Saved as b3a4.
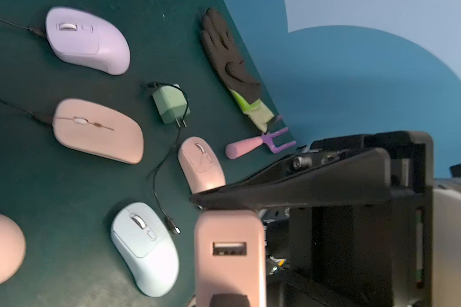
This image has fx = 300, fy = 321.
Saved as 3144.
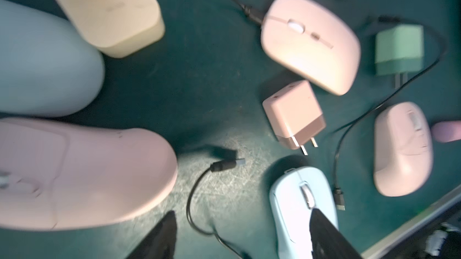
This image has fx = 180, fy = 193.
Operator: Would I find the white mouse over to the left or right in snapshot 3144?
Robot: Right
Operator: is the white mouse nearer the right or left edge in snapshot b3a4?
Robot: Left
